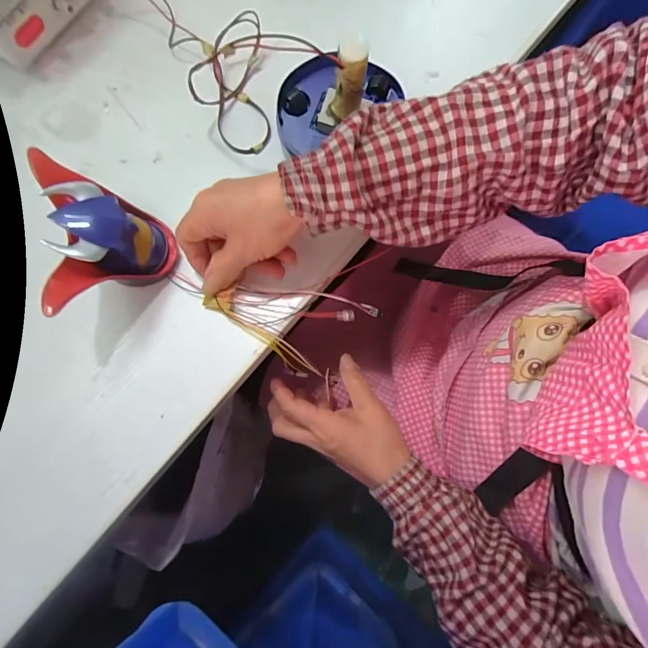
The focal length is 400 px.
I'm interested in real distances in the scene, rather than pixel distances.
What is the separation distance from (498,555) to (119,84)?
526 mm

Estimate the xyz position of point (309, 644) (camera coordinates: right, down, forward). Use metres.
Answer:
(-0.014, 0.306, 0.382)

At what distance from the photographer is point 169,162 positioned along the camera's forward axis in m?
0.36

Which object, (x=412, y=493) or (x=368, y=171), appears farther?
(x=412, y=493)

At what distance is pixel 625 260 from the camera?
0.719 ft

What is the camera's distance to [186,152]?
0.37m

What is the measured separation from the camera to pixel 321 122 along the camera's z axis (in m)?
0.34

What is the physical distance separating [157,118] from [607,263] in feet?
1.25

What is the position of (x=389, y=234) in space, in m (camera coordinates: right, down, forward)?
(0.046, -0.063, 0.281)

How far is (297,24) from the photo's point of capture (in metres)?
0.45

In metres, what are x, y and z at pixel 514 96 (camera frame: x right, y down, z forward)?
(0.120, -0.142, 0.250)

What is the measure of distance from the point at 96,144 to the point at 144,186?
0.07m

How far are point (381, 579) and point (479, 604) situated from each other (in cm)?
67.0

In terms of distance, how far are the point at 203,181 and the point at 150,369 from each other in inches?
6.79

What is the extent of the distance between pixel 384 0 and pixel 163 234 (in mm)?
355

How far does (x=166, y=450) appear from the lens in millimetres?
306

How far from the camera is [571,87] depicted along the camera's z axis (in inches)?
9.37

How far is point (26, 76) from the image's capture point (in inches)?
15.01

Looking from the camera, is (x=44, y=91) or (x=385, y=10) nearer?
(x=44, y=91)

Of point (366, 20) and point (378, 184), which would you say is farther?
point (366, 20)

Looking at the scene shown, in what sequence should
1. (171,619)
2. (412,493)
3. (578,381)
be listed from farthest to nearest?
(412,493) → (171,619) → (578,381)

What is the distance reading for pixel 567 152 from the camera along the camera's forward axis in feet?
0.82

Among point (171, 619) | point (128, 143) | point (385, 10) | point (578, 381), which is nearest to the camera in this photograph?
point (578, 381)
